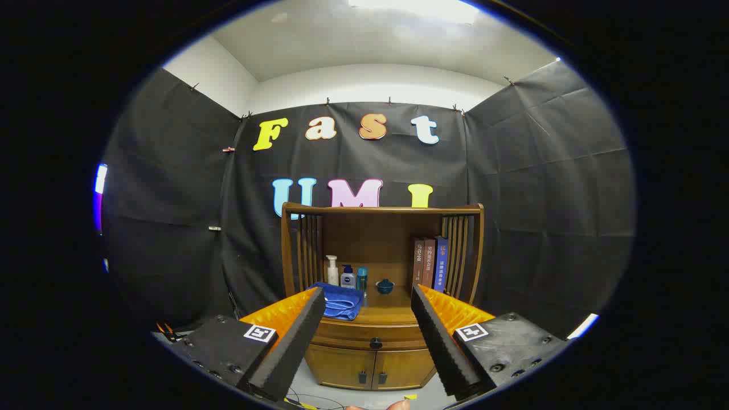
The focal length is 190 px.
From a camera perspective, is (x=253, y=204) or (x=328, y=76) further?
(x=328, y=76)

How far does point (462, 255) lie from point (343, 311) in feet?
1.388

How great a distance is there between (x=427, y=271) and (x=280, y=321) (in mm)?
620

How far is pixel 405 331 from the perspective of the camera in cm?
43.3

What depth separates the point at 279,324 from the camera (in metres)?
0.076

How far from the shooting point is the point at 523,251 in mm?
699

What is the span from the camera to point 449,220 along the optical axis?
26.81 inches

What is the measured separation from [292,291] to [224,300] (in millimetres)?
1064

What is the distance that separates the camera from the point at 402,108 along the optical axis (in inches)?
48.03

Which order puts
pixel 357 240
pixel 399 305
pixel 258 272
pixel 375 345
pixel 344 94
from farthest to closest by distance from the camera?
pixel 344 94, pixel 258 272, pixel 357 240, pixel 399 305, pixel 375 345

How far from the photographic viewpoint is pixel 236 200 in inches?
43.66

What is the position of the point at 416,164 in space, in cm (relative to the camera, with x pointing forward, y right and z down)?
(115.9, 31.3, -36.3)

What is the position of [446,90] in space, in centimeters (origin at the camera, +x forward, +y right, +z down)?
(128.2, 73.5, -133.2)

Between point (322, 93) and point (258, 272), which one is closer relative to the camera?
point (258, 272)

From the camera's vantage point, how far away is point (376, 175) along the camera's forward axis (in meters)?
1.149

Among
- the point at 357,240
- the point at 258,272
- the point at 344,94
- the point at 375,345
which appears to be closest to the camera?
the point at 375,345

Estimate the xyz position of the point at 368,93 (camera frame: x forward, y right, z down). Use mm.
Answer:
(1274, -5, -1155)

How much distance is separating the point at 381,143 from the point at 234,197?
1.148m

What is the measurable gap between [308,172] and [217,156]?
2.578 feet

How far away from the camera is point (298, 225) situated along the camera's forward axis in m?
0.580

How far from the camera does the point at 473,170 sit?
44.64 inches

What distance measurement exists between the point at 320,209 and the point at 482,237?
1.460ft

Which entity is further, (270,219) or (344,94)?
(344,94)
